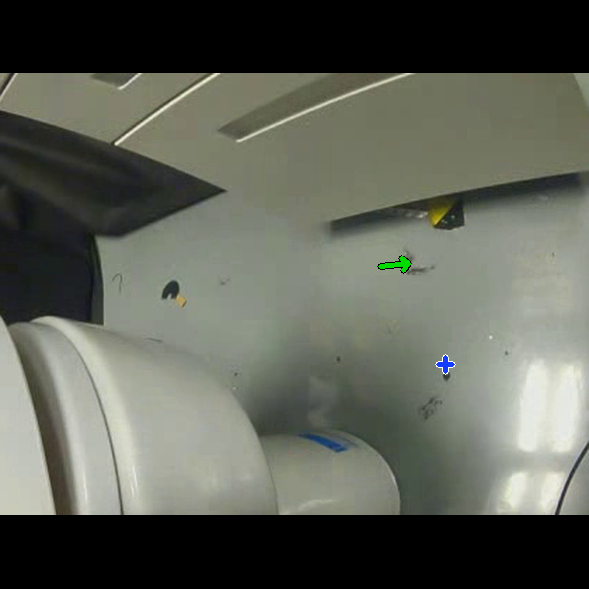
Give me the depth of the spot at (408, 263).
0.376 meters
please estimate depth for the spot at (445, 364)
0.337 meters
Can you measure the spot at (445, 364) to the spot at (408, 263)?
0.096 meters
